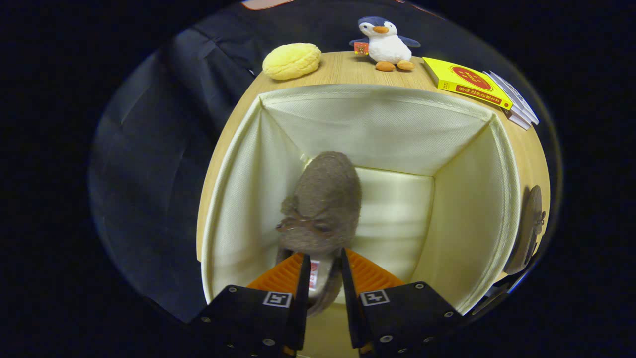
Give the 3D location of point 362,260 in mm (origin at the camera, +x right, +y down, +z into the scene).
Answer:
(32, 68, 114)

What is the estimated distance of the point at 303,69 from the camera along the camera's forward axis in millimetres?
303

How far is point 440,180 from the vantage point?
184 mm

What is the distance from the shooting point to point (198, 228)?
11.80 inches

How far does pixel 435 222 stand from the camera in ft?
0.583

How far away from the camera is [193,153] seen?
53.2 centimetres

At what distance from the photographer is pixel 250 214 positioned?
5.81 inches

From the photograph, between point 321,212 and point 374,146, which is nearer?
point 321,212

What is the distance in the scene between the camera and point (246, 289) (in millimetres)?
66

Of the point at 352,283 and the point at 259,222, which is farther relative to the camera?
the point at 259,222

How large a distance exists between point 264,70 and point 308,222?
0.433 metres

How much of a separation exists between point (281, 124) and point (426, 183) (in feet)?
0.705

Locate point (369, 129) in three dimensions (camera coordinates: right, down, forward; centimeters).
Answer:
(4.6, -6.4, 14.7)

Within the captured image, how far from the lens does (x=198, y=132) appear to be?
20.95 inches

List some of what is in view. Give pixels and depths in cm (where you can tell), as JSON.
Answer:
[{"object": "plush penguin", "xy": [386, 44]}, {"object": "wooden table", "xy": [348, 69], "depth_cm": 32.1}, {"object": "yellow book", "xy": [467, 80]}, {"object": "open storage box", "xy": [477, 199]}, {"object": "shoe", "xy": [323, 204], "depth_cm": 14.6}]

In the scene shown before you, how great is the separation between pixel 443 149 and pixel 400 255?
0.581ft

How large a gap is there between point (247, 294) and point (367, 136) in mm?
183

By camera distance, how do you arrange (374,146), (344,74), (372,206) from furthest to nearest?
(344,74) → (372,206) → (374,146)
